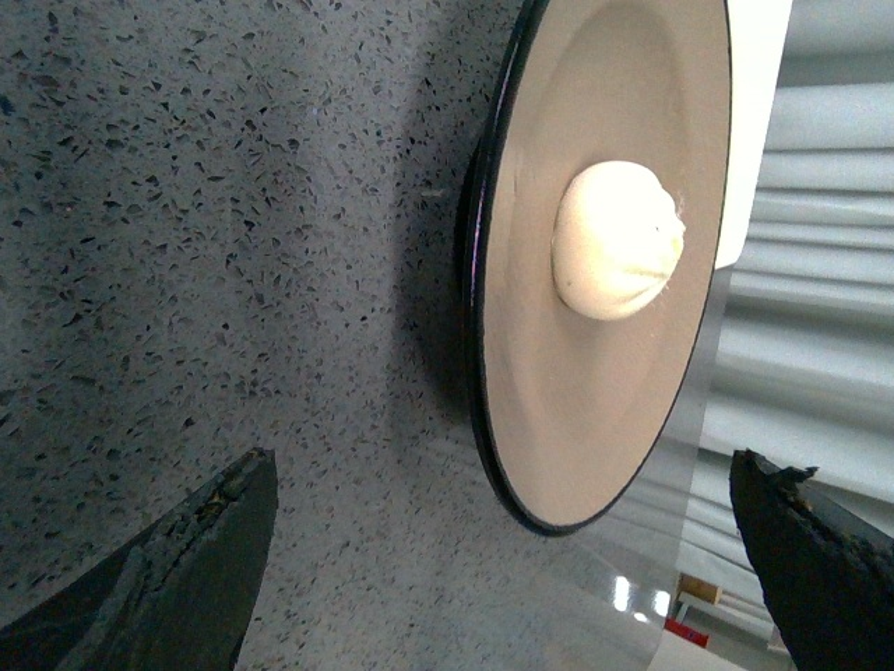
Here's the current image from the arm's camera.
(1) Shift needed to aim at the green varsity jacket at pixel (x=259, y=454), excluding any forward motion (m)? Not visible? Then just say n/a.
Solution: n/a
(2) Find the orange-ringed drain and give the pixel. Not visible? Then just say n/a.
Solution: n/a
